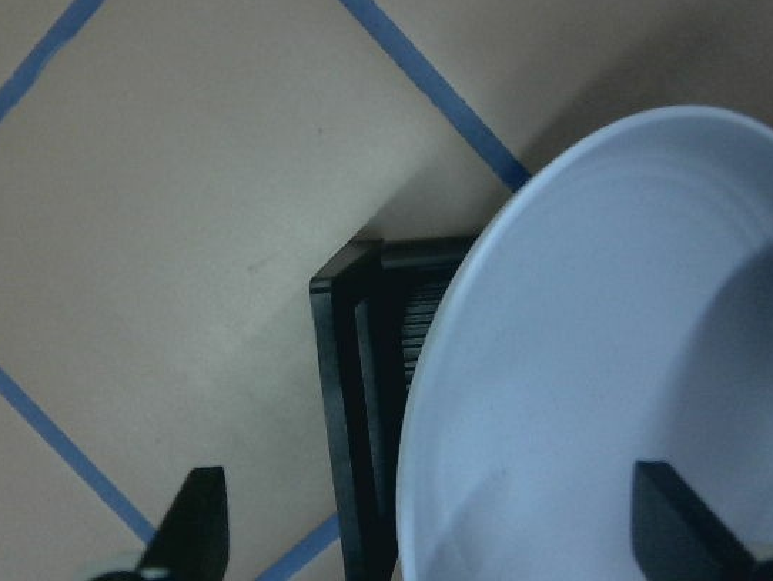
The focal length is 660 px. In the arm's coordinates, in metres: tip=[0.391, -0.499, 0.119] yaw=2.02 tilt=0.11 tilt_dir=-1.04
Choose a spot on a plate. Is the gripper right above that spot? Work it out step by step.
Plate: pixel (633, 313)
Going straight down, the gripper lands at: (424, 475)
Error right in the picture ≈ 0.065 m
Error up in the picture ≈ 0.025 m
Picture right, in the arm's axes = (cos(yaw), sin(yaw)) = (cos(2.02), sin(2.02)) = (-0.434, 0.901)
Picture up, in the arm's axes = (-sin(yaw), cos(yaw)) = (-0.901, -0.434)
Move = error right × picture right + error up × picture up = 0.065 × (-0.434, 0.901) + 0.025 × (-0.901, -0.434) = (-0.051, 0.048) m
Goal = tip + move = (0.391, -0.499) + (-0.051, 0.048) = (0.340, -0.451) m
Distance to move = √((-0.051)² + 0.048²) = 0.070 m
Lined up (within 0.02 m)? 0.070 ≥ 0.02, so no
